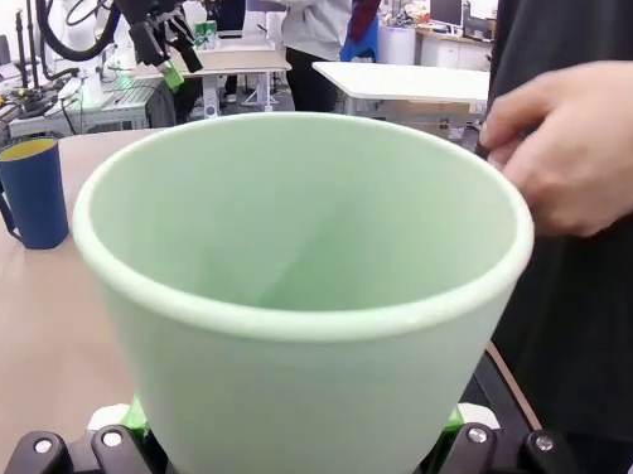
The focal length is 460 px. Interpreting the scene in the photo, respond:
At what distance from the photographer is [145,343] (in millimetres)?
62

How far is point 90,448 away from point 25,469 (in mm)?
17

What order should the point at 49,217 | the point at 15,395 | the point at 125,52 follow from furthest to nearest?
1. the point at 125,52
2. the point at 49,217
3. the point at 15,395

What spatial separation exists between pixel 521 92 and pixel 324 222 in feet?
0.542

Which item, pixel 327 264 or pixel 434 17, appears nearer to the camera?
pixel 327 264

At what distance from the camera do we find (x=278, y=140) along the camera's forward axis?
115 millimetres

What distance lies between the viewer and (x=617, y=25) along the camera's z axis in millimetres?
229

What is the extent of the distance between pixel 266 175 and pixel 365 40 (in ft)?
11.361

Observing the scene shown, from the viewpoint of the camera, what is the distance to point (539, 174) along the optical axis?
195 mm

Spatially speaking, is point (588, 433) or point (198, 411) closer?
point (198, 411)

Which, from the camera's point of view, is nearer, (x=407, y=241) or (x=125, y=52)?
(x=407, y=241)

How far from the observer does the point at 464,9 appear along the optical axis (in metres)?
3.352

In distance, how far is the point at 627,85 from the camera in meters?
0.174

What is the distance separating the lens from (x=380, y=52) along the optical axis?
11.681 ft

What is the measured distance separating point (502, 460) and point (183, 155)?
0.339 ft

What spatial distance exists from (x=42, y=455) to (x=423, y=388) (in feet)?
0.263

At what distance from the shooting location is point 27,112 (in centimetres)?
153.3

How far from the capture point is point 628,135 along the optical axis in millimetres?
173

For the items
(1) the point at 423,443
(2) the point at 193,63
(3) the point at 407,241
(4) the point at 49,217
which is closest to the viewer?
(1) the point at 423,443

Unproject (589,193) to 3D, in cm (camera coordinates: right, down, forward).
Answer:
(13.0, -2.2, 19.1)

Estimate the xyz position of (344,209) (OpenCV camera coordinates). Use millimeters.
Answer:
(8, -7, 123)

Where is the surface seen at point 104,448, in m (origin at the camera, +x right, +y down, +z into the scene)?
(-0.046, 0.046, 0.085)

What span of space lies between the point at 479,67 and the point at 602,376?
3.782 meters
